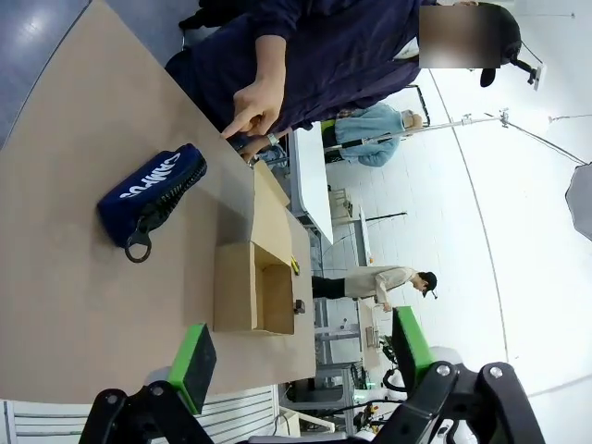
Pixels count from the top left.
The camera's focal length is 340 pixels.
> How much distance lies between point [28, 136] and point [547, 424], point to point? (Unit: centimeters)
about 483.0 cm
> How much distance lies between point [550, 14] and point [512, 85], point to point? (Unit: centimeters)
about 241.0 cm
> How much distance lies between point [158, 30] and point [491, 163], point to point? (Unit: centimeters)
about 446.7 cm
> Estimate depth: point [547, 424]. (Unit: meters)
about 2.730 m
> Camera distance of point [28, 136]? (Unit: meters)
about 0.298 m
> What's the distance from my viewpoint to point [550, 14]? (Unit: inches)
about 162.1 in
